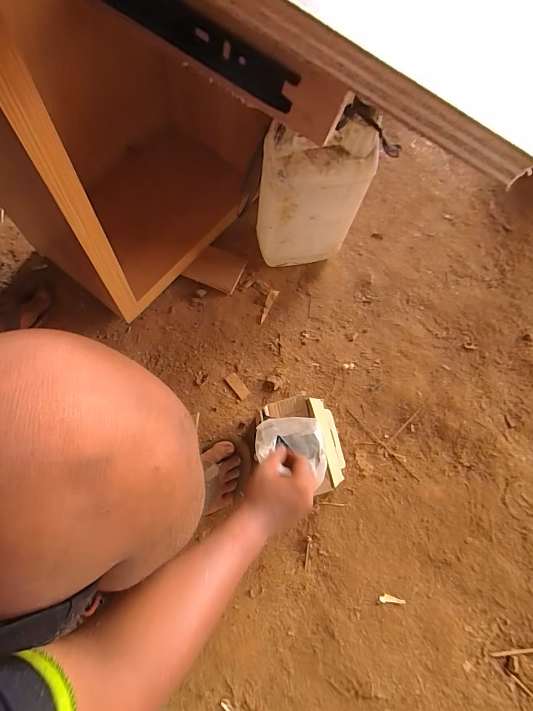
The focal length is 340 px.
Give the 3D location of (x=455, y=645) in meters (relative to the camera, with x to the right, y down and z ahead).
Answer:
(0.333, 0.521, 0.591)

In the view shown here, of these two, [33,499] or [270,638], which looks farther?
[270,638]

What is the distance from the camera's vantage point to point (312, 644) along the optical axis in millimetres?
565

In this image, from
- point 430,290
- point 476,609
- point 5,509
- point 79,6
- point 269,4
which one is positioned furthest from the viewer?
point 430,290

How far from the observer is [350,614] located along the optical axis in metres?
0.588

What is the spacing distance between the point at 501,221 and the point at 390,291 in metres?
0.364

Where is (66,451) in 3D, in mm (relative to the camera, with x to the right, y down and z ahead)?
(-91, 45, 143)

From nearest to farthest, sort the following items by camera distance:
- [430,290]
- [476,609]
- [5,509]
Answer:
[5,509] → [476,609] → [430,290]

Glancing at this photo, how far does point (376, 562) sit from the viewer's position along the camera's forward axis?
627 mm

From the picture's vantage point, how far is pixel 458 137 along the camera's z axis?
0.621ft

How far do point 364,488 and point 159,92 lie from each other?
898 mm

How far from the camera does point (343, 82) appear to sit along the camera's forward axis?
0.628ft

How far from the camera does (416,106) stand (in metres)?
0.187

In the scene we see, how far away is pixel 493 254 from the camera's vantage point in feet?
2.960

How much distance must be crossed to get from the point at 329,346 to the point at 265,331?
0.146m

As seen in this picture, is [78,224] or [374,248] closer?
[78,224]

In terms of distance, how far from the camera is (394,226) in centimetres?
89.6

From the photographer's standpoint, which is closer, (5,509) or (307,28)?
(5,509)

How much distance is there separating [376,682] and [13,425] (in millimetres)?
737

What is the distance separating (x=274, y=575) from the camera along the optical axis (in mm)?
597

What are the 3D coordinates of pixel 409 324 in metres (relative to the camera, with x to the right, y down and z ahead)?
(0.315, -0.059, 0.810)

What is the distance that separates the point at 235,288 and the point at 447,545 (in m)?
0.672

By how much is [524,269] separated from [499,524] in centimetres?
59.2
